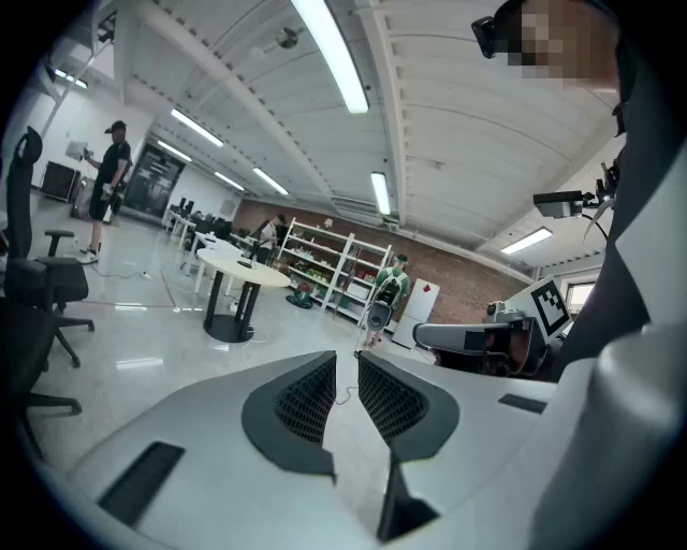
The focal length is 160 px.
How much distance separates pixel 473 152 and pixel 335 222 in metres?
3.912

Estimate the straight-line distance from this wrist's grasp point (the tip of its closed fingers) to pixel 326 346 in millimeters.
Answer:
2232

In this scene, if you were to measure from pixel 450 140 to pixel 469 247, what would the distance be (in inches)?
116.84

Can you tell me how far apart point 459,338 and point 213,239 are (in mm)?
2669

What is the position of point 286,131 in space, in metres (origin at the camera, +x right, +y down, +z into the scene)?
(-0.967, -2.354, 2.061)

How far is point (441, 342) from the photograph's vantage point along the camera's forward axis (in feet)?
0.560

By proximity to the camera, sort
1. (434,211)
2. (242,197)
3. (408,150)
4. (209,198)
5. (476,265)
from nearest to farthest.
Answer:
1. (408,150)
2. (434,211)
3. (476,265)
4. (209,198)
5. (242,197)

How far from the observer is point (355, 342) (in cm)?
264.7

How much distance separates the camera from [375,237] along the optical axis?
429.5cm

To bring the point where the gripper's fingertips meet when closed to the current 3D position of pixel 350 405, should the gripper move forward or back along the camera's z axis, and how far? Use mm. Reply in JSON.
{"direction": "forward", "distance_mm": 1082}

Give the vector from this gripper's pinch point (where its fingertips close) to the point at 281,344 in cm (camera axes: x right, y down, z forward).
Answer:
(-73.5, 74.6, 160.2)

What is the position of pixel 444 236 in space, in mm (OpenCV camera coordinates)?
(2520, -961, 3666)

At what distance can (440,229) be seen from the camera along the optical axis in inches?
135.59

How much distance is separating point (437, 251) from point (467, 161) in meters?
2.531

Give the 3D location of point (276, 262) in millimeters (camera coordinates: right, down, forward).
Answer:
(-2088, -372, 4707)

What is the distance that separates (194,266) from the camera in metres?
2.585

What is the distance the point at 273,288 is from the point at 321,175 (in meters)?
2.878

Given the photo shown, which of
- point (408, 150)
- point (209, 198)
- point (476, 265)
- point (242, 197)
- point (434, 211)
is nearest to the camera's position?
point (408, 150)

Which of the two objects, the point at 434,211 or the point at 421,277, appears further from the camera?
the point at 421,277

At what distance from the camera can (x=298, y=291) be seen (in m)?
3.424

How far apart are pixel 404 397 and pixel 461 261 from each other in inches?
174.59

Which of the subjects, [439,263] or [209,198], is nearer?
[439,263]

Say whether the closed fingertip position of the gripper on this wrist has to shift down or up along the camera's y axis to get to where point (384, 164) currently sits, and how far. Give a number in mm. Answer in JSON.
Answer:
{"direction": "up", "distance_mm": 1787}

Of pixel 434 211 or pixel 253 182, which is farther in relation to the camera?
pixel 253 182

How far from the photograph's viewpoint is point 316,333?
2.394 m

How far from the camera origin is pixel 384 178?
205.0cm

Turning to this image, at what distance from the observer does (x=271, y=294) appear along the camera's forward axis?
325.0 cm
